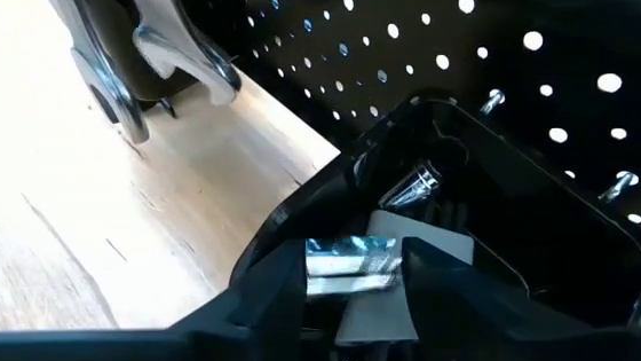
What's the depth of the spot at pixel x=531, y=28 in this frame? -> 116 mm
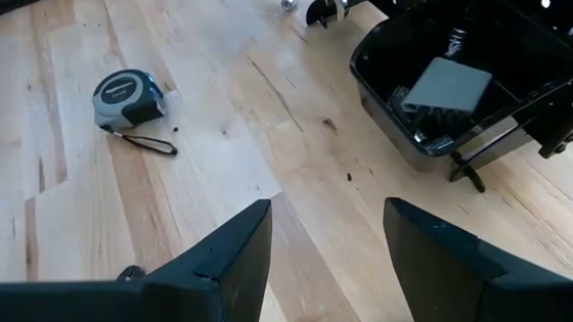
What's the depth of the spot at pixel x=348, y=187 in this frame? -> 277 mm
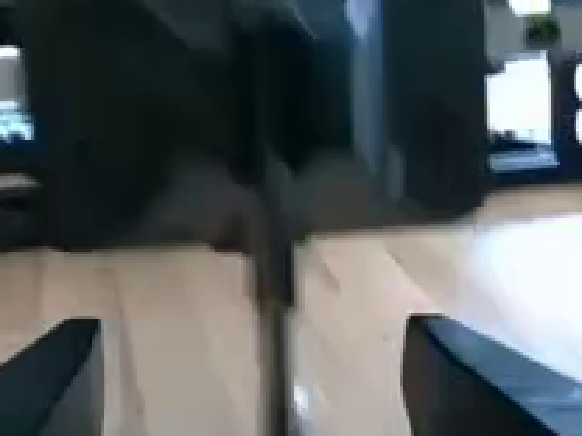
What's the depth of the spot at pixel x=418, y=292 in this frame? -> 553 mm
